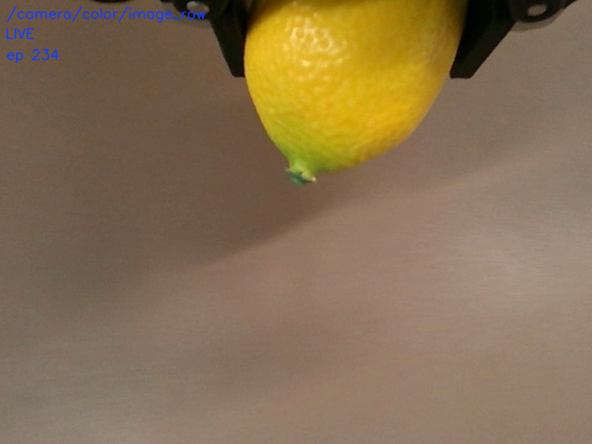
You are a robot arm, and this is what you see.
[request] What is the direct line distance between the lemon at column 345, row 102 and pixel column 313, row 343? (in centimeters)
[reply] 15.3 centimetres.
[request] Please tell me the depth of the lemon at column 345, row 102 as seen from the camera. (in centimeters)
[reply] 11.4 centimetres.
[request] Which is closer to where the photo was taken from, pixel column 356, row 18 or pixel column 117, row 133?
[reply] Pixel column 356, row 18.
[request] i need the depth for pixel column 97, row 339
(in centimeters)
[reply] 24.5 centimetres.
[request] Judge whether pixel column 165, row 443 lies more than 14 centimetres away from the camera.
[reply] Yes.
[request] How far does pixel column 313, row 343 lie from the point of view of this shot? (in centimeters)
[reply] 23.5 centimetres.
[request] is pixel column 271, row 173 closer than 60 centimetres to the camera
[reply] Yes.
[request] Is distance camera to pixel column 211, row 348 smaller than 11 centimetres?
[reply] No.
